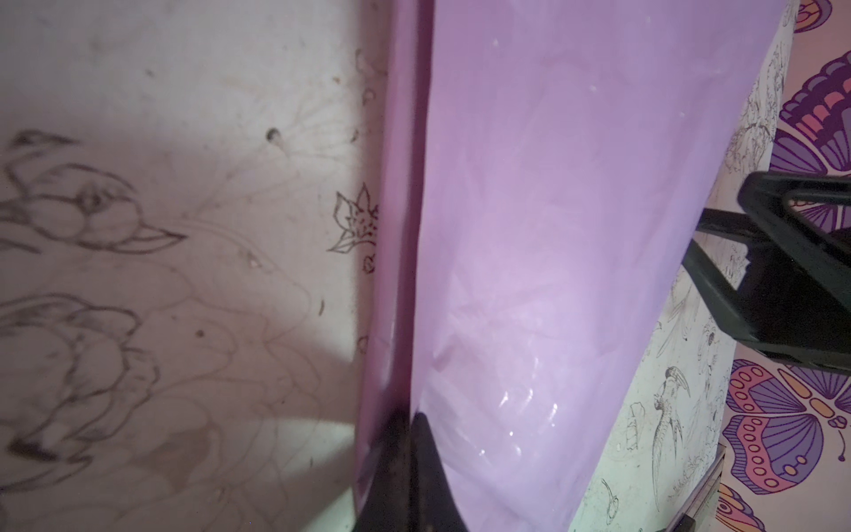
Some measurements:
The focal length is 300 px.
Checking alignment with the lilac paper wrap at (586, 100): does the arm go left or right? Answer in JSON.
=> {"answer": "right"}
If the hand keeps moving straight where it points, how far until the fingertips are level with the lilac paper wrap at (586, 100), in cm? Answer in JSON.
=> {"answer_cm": 4.3}
